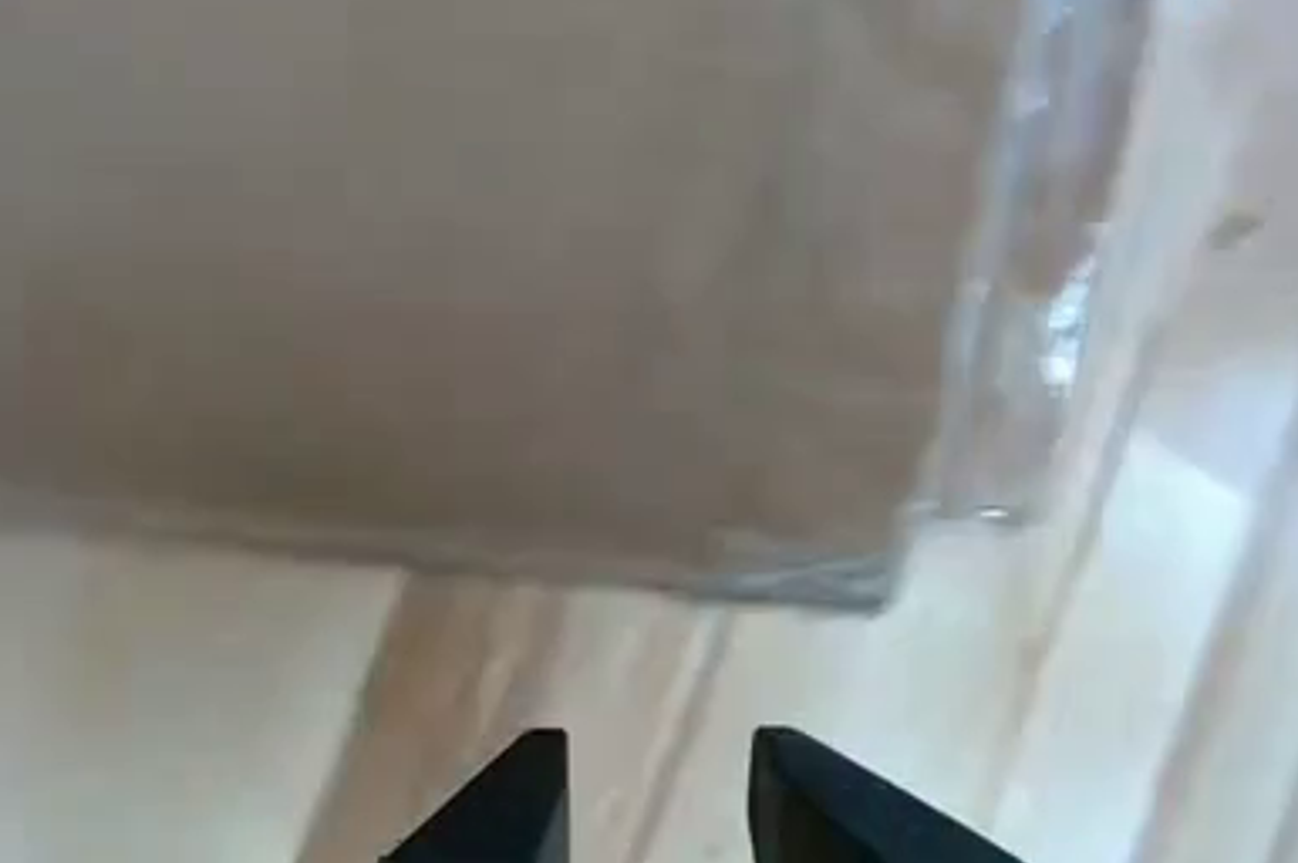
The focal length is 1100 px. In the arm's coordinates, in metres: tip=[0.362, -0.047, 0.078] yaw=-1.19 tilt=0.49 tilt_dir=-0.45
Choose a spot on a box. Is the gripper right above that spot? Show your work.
Box: pixel (230, 254)
Spot straight below the gripper: (462, 701)
Gap right in the image ~ -0.037 m
Gap up in the image ~ 0.069 m
Image right, in the arm's axes = (cos(yaw), sin(yaw)) = (cos(-1.19), sin(-1.19)) = (0.372, -0.928)
Image up, in the arm's axes = (-sin(yaw), cos(yaw)) = (0.928, 0.372)
Move = gap right * image right + gap up * image up = -0.037 * (0.372, -0.928) + 0.069 * (0.928, 0.372) = (0.050, 0.060) m
Goal = tip + move = (0.362, -0.047) + (0.050, 0.060) = (0.412, 0.013) m
Distance to move = sqrt(0.050**2 + 0.060**2) = 0.078 m
Lined up (within 0.02 m)? 0.078 >= 0.02, so no
